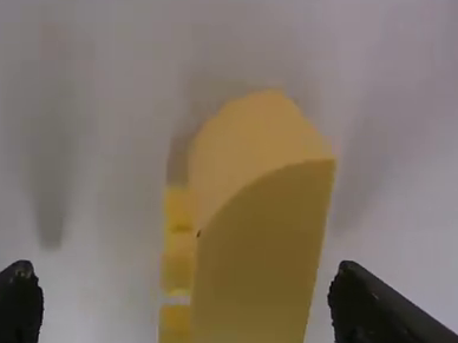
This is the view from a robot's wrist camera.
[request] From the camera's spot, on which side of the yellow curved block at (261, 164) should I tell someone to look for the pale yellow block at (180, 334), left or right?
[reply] left
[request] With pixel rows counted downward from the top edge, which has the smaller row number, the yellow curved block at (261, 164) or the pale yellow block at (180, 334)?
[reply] the yellow curved block
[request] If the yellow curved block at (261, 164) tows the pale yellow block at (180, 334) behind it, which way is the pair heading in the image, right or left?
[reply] right
